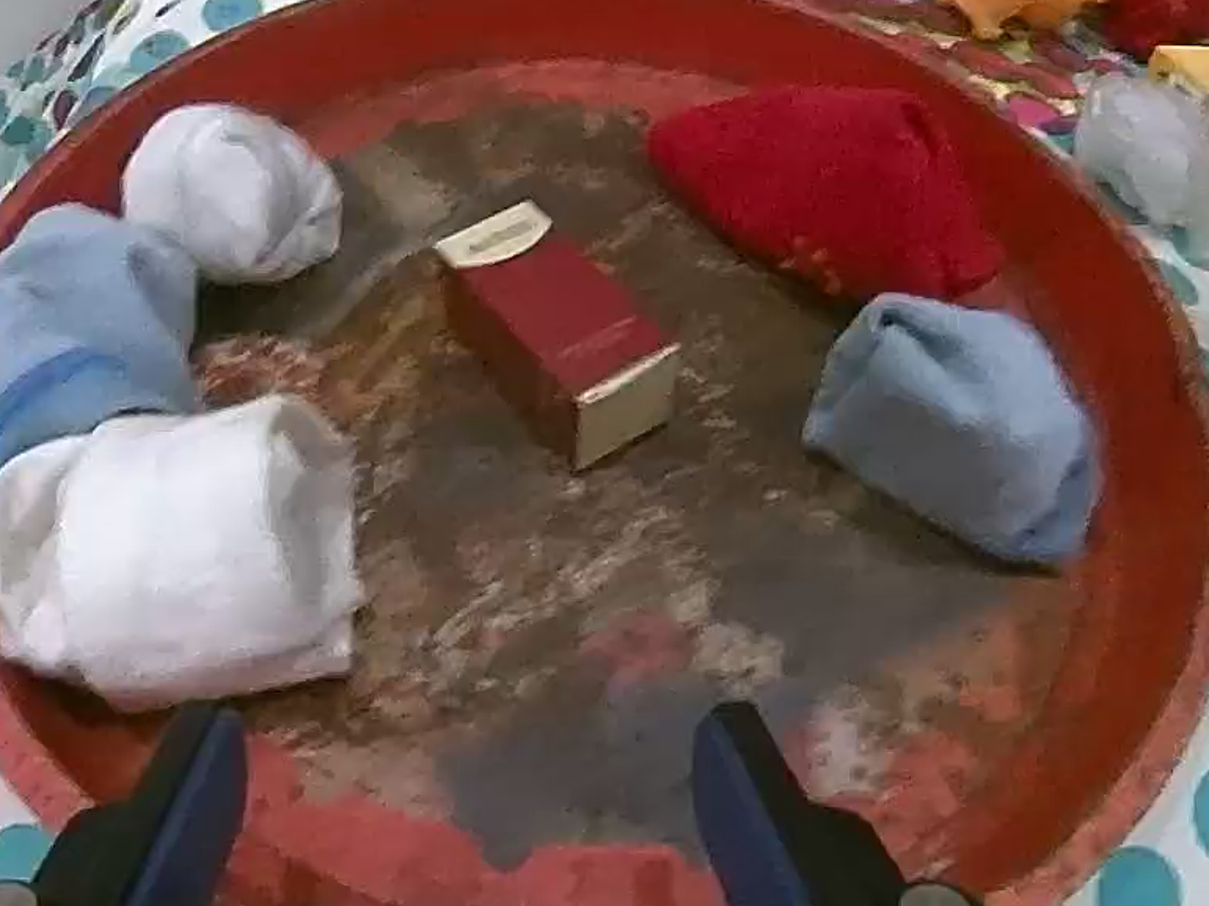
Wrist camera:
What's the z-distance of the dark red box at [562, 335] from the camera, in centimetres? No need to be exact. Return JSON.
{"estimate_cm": 21}
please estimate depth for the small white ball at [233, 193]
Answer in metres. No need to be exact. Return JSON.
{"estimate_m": 0.22}
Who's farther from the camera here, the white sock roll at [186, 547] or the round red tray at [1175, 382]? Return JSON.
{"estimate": "round red tray"}
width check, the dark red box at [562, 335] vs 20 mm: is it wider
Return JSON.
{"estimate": true}
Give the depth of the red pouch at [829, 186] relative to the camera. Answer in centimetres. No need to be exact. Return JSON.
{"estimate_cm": 23}
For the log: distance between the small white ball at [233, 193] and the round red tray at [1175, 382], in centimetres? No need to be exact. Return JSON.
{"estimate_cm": 24}
